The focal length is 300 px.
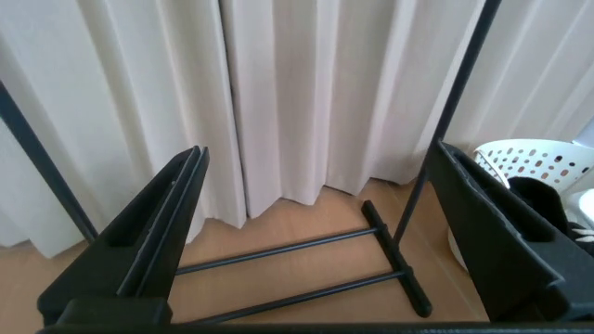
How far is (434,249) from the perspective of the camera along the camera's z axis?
98.4 centimetres

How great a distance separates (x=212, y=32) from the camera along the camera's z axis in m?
0.61

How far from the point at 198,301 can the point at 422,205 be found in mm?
836

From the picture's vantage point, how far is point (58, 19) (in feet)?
1.84

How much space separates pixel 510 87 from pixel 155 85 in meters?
1.06

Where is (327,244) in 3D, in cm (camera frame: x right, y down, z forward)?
(10.6, 25.6, 99.2)

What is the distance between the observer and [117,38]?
57.1 centimetres

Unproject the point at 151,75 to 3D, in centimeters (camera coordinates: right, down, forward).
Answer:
(-31.1, -19.7, 65.6)

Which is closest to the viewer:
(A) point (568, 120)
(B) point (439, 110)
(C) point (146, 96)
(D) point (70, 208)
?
(D) point (70, 208)

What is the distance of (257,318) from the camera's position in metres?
0.80

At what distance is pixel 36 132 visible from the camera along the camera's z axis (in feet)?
2.24

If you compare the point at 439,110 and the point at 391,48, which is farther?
the point at 439,110

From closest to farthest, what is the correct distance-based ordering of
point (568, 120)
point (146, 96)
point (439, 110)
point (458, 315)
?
point (146, 96) → point (458, 315) → point (439, 110) → point (568, 120)

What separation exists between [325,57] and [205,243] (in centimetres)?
67.8

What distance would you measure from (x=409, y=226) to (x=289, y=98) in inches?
24.45

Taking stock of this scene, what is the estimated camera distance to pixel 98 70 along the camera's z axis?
2.086 feet

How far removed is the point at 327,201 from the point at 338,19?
24.91 inches

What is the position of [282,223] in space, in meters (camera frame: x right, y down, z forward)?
(-0.042, 0.198, 1.056)

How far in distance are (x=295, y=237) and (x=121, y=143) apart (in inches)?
23.10

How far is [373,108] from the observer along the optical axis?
86.0 centimetres

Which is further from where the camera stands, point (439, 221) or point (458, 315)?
point (439, 221)

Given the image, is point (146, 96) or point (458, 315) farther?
point (458, 315)

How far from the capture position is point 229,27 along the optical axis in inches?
24.55
